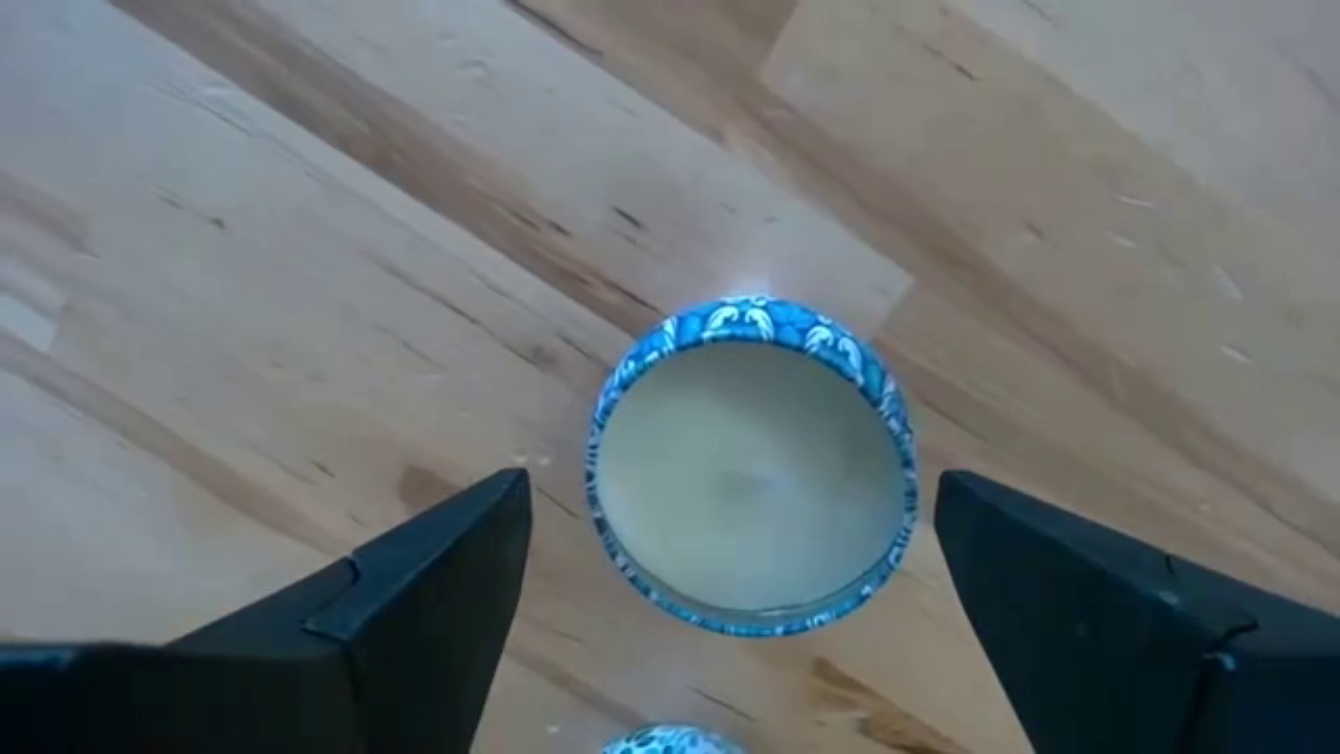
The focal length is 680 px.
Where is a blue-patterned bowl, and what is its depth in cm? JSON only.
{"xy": [765, 321], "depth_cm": 11.4}
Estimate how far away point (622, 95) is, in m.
0.139
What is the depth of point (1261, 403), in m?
0.140
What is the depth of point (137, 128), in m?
0.155
